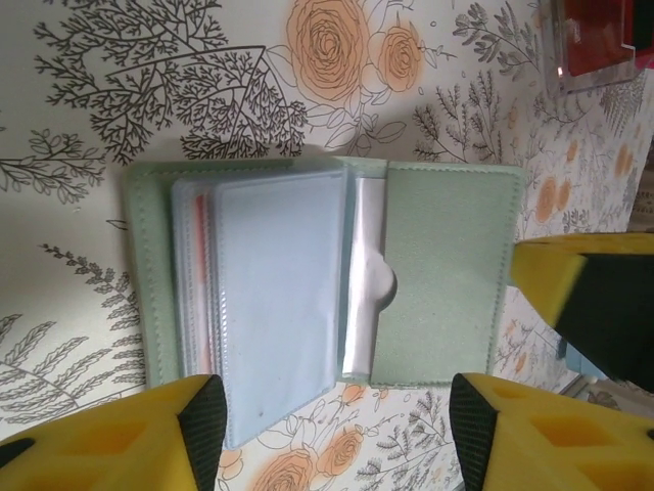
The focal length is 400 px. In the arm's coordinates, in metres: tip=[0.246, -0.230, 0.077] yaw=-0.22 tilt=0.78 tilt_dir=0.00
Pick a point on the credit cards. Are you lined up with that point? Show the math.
Credit cards: pixel (201, 256)
Going straight down, the gripper lands at: (229, 321)
Offset right in the image ≈ -0.006 m
Offset up in the image ≈ 0.023 m
Image right, in the arm's axes = (cos(yaw), sin(yaw)) = (cos(-0.22), sin(-0.22)) = (0.976, -0.218)
Image up, in the arm's axes = (-sin(yaw), cos(yaw)) = (0.218, 0.976)
Move = offset right × image right + offset up × image up = -0.006 × (0.976, -0.218) + 0.023 × (0.218, 0.976) = (-0.001, 0.024) m
New position = tip + move = (0.246, -0.230) + (-0.001, 0.024) = (0.245, -0.206) m
Distance to move = √((-0.001)² + 0.024²) = 0.024 m
Lined up (within 0.02 m)? 0.024 ≥ 0.02, so no
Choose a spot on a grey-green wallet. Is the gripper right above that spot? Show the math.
Grey-green wallet: pixel (450, 266)
Going straight down, the gripper lands at: (229, 321)
Offset right in the image ≈ 0.091 m
Offset up in the image ≈ 0.002 m
Image right, in the arm's axes = (cos(yaw), sin(yaw)) = (cos(-0.22), sin(-0.22)) = (0.976, -0.218)
Image up, in the arm's axes = (-sin(yaw), cos(yaw)) = (0.218, 0.976)
Move = offset right × image right + offset up × image up = 0.091 × (0.976, -0.218) + 0.002 × (0.218, 0.976) = (0.089, -0.018) m
New position = tip + move = (0.246, -0.230) + (0.089, -0.018) = (0.335, -0.248) m
Distance to move = √(0.089² + (-0.018)²) = 0.091 m
Lined up (within 0.02 m)? 0.091 ≥ 0.02, so no
